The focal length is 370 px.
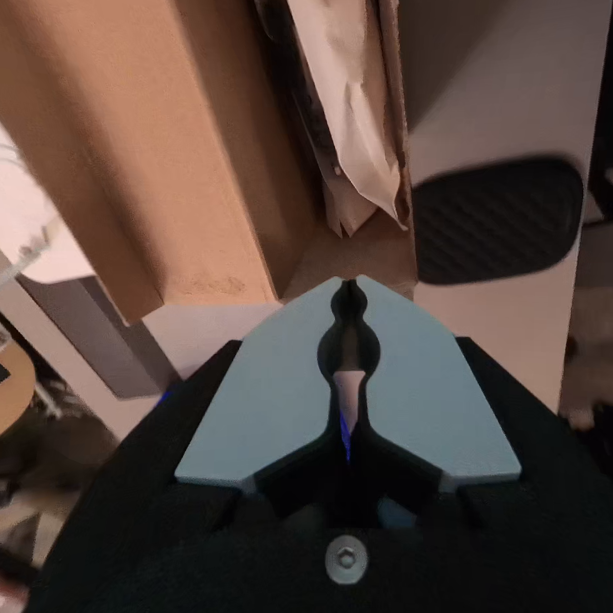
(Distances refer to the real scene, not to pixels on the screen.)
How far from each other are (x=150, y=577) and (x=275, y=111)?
16.5cm

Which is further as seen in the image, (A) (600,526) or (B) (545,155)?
(B) (545,155)

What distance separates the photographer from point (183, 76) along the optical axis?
11.2cm

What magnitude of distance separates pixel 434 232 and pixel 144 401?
0.54m

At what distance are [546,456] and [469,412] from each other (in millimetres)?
15

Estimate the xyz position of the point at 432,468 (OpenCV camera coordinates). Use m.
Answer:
(0.023, 0.029, 0.063)

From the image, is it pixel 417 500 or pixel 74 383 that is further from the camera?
pixel 74 383

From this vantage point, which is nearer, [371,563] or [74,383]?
[371,563]

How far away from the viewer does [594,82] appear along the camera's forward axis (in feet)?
0.95

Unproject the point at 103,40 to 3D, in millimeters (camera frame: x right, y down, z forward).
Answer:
(-57, -77, 113)

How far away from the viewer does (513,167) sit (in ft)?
1.08

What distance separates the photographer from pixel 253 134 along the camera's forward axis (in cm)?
14.1

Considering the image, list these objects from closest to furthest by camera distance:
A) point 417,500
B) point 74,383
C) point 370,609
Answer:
1. point 370,609
2. point 417,500
3. point 74,383

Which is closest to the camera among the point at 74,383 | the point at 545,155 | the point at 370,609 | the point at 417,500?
the point at 370,609

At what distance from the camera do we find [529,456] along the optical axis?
6.3 centimetres

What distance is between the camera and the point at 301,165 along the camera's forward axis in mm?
192

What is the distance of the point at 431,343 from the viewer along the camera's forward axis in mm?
91

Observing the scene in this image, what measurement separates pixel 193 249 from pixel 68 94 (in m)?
0.06

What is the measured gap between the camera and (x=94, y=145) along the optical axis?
0.14m

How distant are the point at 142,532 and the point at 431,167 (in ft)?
1.23

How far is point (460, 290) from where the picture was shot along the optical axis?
42.8 cm

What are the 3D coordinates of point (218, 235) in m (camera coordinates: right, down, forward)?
(-0.032, -0.027, 0.143)

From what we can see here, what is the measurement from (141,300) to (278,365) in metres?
0.10
